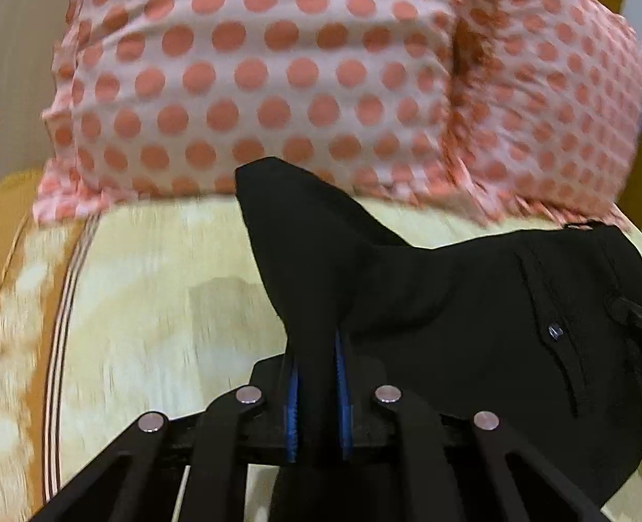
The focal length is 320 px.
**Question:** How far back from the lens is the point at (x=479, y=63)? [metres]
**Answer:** 0.318 metres

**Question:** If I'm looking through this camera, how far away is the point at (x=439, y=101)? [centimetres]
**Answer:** 29.4 centimetres

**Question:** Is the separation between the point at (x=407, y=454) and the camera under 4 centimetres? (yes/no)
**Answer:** no

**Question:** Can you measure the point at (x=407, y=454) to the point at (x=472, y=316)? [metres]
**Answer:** 0.127 metres

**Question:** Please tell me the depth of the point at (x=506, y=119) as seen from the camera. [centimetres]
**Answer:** 31.7 centimetres

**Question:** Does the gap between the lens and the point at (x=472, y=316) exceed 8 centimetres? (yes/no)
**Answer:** yes

